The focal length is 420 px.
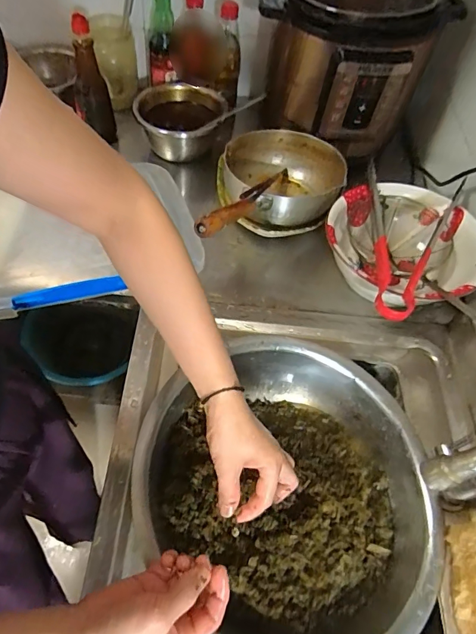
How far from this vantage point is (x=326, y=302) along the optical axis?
0.66 m

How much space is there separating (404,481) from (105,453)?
3.214ft

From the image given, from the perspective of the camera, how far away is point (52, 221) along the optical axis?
0.60m

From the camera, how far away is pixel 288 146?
0.80 meters

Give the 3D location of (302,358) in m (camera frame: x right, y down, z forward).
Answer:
(0.081, 0.059, 0.568)

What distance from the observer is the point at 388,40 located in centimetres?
66.0

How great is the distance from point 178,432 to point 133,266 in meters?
0.23

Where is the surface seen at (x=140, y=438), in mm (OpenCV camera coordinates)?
(-110, 135, 443)

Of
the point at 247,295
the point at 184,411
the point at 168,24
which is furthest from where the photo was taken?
the point at 168,24

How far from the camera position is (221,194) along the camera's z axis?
75.2 cm

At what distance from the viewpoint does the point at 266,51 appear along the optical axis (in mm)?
887

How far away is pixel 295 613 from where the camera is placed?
0.43m

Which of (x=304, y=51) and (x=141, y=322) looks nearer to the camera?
(x=141, y=322)

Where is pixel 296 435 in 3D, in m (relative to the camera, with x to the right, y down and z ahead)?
(0.074, 0.163, 0.569)

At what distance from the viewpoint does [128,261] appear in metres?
0.38

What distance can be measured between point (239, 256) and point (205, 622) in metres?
0.52

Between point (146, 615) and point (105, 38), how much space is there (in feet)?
3.04

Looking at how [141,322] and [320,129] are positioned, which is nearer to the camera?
[141,322]

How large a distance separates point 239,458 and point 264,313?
278 mm

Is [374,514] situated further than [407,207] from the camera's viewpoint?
No

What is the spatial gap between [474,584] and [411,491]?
105mm

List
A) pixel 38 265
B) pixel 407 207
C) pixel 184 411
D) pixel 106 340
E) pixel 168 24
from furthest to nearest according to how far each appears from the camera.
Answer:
1. pixel 106 340
2. pixel 168 24
3. pixel 407 207
4. pixel 38 265
5. pixel 184 411

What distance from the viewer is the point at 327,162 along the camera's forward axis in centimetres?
78.2
